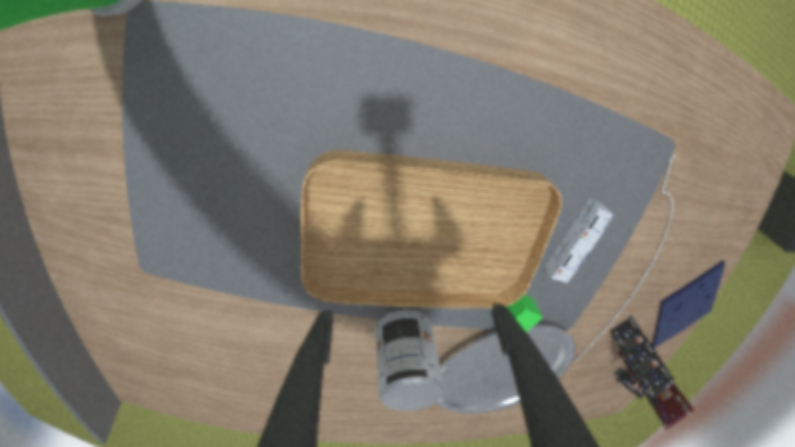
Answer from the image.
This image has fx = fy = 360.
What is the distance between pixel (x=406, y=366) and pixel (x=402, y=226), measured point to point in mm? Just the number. 152
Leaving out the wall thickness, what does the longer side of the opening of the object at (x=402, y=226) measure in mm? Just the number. 260
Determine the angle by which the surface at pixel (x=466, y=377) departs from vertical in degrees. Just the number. 90
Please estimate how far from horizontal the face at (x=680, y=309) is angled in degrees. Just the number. 0
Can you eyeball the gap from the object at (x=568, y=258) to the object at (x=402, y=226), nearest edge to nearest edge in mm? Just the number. 28
